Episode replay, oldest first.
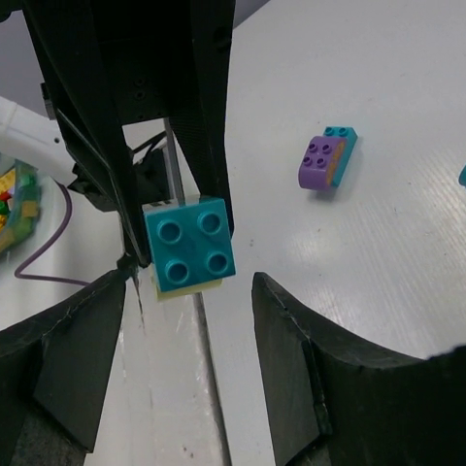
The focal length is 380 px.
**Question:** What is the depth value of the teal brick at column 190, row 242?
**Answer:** Roughly 15 cm.

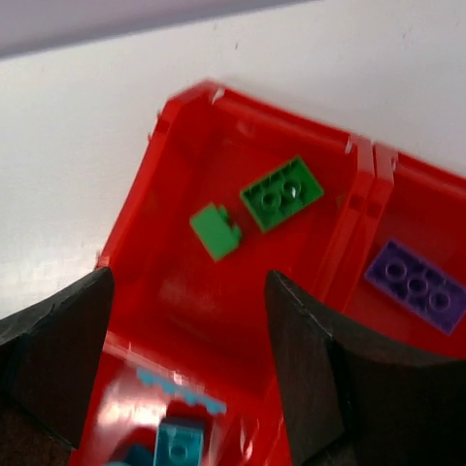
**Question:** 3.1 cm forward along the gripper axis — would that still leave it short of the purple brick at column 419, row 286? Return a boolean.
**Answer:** true

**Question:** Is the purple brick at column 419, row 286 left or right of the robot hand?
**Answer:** Right, no doubt.

